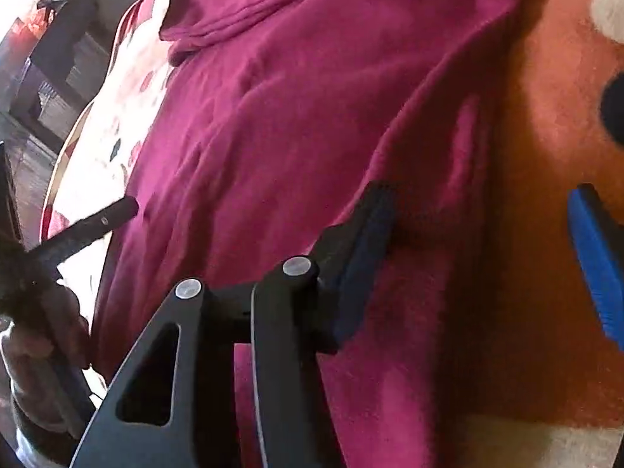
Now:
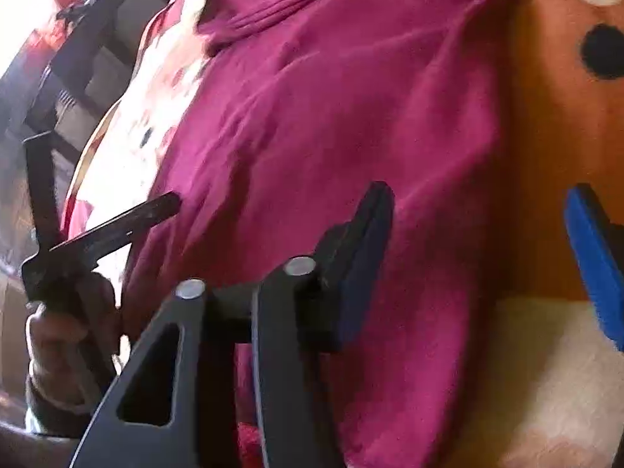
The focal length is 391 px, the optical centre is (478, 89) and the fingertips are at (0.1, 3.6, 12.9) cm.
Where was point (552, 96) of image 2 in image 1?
[565, 163]
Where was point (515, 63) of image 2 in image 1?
[518, 119]
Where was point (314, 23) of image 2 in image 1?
[280, 39]
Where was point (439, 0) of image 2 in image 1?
[425, 21]
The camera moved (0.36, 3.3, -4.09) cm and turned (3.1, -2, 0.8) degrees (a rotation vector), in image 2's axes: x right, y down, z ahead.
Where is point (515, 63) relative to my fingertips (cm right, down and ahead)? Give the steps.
Match in image 1: (518, 119)
Lens distortion: small
Without the rotation = (518, 119) rotated by (-3.1, 2, -0.8) degrees = (533, 140)
Disparity in y = 140 − 63 = 77 px
Pixels from centre = 140 − 89 = 51 px
Depth = (focal length × move down − pixels from centre × move ahead) ÷ disparity = (391 × 3.3 − 51 × (-4.09)) ÷ 77 = (1290.3 − (-208.59)) ÷ 77 = 1498.89 ÷ 77 = 19.5 cm
Right of the camera = (x − centre x) × depth ÷ focal length = (515 − 478) × 19.5 ÷ 391 = 1.8 cm
Down from the camera = (y − centre y) × depth ÷ focal length = (63 − 89) × 19.5 ÷ 391 = -1.3 cm
Offset = (right, down, depth) − fingertips = (1.8, -1.3, 19.5) − (0.1, 3.6, 12.9) = (1.7, -4.9, 6.6) cm
Between the fingers? no
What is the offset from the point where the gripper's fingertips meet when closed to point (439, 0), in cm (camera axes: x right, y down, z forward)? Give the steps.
Match in image 1: (425, 21)
Lens distortion: small
Without the rotation = (425, 21) rotated by (-3.1, 2, -0.8) degrees = (438, 43)
Disparity in y = 43 − 0 = 43 px
Pixels from centre = 43 − 89 = -46 px
Depth = (focal length × move down − pixels from centre × move ahead) ÷ disparity = (391 × 3.3 − (-46) × (-4.09)) ÷ 43 = (1290.3 − 188.14) ÷ 43 = 1102.16 ÷ 43 = 25.6 cm
Right of the camera = (x − centre x) × depth ÷ focal length = (439 − 478) × 25.6 ÷ 391 = -2.6 cm
Down from the camera = (y − centre y) × depth ÷ focal length = (0 − 89) × 25.6 ÷ 391 = -5.8 cm
Offset = (right, down, depth) − fingertips = (-2.6, -5.8, 25.6) − (0.1, 3.6, 12.9) = (-2.7, -9.4, 12.7) cm
Between the fingers? no
